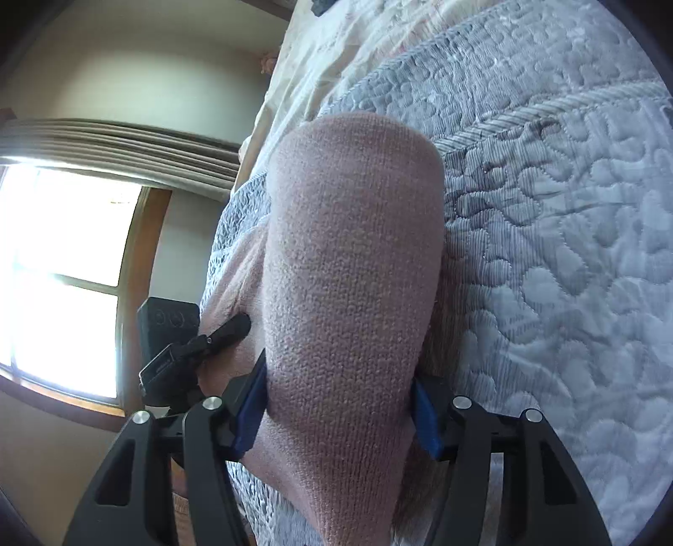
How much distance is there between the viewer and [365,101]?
0.253 metres

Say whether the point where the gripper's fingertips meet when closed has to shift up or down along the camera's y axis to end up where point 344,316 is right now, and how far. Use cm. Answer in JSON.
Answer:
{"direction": "up", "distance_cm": 2.5}

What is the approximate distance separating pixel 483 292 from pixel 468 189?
0.249ft

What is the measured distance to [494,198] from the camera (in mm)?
139

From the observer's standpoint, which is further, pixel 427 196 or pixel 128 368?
pixel 128 368

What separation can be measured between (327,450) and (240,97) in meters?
1.778

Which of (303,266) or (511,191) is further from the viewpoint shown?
(511,191)

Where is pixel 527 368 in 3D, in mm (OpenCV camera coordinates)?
(99, 42, 102)

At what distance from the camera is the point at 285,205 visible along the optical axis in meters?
0.113

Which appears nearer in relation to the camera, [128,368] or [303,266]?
[303,266]

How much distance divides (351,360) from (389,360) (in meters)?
0.015

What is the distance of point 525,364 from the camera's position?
103mm

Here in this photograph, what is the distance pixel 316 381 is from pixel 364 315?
0.032 meters

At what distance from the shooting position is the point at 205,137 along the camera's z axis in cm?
109.5

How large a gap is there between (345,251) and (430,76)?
0.813 feet

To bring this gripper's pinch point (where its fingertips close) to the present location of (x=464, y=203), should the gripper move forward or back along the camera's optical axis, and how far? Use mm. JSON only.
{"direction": "forward", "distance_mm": 31}

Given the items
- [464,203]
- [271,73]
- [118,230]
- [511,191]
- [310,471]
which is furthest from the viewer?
[271,73]

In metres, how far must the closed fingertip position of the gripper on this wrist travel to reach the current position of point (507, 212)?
0.133

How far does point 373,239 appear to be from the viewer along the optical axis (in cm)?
10.1

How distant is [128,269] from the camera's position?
1.073 m

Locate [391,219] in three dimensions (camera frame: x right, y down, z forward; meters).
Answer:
(0.023, -0.027, 0.102)

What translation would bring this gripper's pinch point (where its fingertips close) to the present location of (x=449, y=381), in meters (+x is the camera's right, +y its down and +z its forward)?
(0.069, 0.022, 0.012)

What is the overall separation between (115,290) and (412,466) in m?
1.571

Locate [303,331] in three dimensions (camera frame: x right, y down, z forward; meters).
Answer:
(-0.013, 0.017, 0.098)

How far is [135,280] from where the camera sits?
3.573 ft

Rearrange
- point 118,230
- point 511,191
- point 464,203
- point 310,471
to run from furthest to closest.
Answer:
point 118,230 → point 464,203 → point 511,191 → point 310,471

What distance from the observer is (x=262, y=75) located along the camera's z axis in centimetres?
127.3
